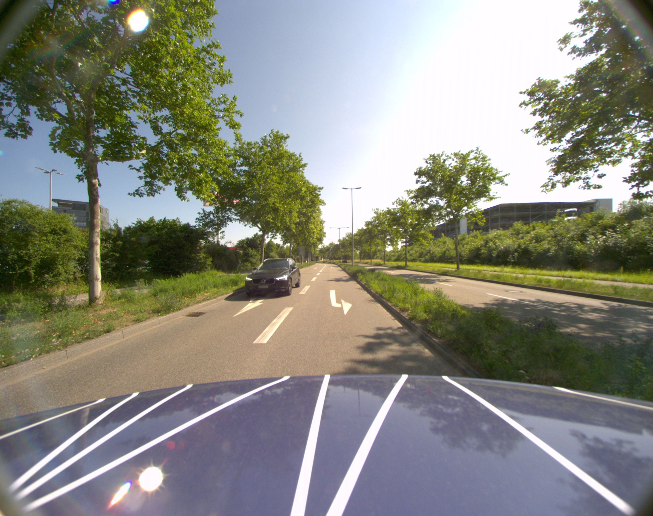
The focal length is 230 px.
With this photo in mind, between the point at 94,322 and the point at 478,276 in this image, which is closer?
the point at 94,322

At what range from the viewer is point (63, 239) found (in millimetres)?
10505

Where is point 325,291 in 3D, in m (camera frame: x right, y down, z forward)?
(-0.12, 1.60, 11.83)

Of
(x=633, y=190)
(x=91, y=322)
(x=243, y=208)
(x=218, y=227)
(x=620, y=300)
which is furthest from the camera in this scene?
(x=218, y=227)

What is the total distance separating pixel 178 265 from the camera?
18.7 metres

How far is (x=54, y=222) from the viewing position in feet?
33.2

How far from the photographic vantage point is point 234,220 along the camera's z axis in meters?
21.3

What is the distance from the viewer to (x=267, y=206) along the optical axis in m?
17.0

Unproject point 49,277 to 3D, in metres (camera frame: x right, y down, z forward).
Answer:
(-13.17, 0.79, 10.84)

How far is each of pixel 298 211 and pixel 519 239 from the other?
32123 millimetres

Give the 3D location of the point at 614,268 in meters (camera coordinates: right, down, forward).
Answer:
(22.41, 0.59, 17.96)

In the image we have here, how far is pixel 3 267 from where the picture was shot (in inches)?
361

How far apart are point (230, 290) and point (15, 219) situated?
9.13m

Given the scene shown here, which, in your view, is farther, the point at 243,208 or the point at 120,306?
the point at 243,208

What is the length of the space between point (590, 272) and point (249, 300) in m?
25.7

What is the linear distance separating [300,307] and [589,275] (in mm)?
21997

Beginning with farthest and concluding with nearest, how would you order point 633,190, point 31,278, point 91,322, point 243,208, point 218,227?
point 218,227 > point 243,208 > point 31,278 > point 633,190 > point 91,322

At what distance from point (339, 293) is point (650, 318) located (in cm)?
959

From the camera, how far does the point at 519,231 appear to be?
34354mm

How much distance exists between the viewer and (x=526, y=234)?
106 feet

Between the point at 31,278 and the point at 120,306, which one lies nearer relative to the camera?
the point at 120,306

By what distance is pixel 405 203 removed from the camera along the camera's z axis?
3562 cm

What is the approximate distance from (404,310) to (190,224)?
20.5 metres
